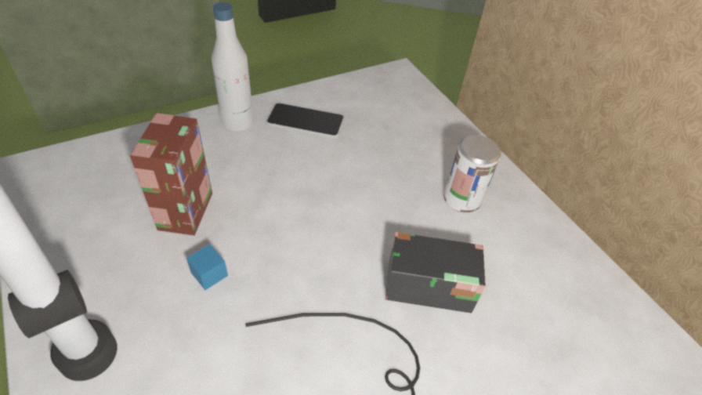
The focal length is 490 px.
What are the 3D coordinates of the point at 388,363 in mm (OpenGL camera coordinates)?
(49, -218, -645)

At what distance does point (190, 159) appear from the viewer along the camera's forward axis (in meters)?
0.699

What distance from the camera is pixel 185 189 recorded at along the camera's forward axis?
27.31 inches

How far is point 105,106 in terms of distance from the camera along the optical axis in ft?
6.962

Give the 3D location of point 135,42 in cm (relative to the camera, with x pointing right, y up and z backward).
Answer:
(-87.2, 62.8, -199.3)

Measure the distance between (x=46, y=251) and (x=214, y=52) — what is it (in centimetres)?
40.3

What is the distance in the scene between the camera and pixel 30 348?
627mm

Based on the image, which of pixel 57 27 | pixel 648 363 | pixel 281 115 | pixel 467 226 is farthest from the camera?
pixel 57 27

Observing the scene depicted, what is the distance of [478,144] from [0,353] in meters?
1.514

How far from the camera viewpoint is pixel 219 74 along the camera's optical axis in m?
0.840

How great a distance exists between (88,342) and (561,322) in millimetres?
623

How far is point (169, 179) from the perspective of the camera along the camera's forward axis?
26.35 inches

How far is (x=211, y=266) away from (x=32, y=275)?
0.772 feet

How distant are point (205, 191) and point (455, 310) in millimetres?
425

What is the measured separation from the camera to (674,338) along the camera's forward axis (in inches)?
27.49

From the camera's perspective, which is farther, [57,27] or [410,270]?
[57,27]

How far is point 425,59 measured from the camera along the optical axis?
2.668 metres

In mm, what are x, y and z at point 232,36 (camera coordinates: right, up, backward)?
(-194, 264, -805)

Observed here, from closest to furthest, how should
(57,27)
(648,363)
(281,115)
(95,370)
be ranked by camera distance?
(95,370)
(648,363)
(281,115)
(57,27)

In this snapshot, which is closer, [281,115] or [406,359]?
[406,359]

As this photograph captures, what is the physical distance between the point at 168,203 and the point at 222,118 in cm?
26.8

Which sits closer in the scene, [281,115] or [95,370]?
[95,370]

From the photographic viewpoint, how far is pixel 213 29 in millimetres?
2111
